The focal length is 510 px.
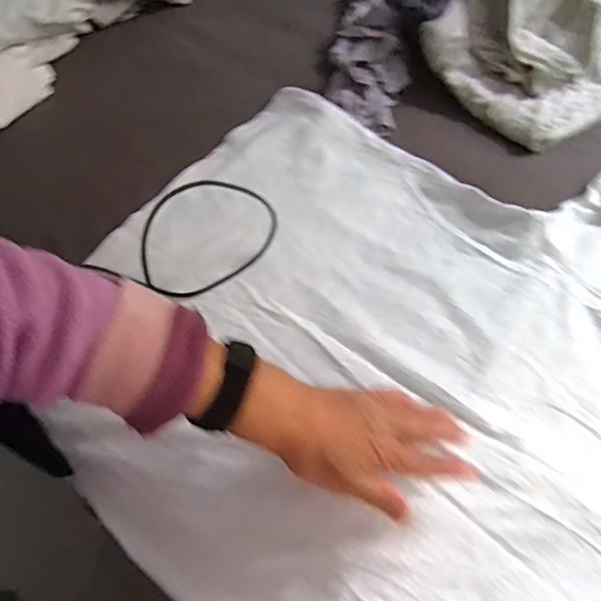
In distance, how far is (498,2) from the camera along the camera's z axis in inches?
25.65

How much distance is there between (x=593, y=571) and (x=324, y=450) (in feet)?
0.81

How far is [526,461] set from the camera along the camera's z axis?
1.477ft

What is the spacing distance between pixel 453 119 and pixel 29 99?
1.881ft

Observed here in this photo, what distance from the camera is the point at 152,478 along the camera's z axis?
1.520ft

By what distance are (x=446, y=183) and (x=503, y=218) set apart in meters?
0.08

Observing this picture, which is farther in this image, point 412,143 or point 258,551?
point 412,143

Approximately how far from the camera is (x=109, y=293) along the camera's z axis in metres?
0.30

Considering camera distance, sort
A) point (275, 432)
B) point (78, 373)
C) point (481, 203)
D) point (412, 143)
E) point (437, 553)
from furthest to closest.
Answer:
point (412, 143) → point (481, 203) → point (437, 553) → point (275, 432) → point (78, 373)

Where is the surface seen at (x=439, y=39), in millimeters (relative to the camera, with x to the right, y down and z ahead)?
(179, -334, 647)

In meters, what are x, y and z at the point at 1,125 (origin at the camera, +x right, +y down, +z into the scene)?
(-0.398, -0.233, 0.672)

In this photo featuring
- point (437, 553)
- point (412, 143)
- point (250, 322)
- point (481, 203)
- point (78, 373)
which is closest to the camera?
point (78, 373)

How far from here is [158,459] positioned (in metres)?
0.47

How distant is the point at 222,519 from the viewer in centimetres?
44.7

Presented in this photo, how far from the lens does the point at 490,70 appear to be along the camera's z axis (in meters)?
0.67

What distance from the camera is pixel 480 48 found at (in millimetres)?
673

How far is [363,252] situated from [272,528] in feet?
0.95

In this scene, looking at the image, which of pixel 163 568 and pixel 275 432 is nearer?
pixel 275 432

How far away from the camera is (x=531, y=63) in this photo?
2.105 ft

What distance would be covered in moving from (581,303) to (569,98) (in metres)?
0.31

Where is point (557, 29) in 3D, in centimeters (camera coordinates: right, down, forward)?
(34.7, -36.7, 68.3)

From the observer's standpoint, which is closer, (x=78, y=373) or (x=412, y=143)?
(x=78, y=373)

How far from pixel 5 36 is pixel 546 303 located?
72.4 cm
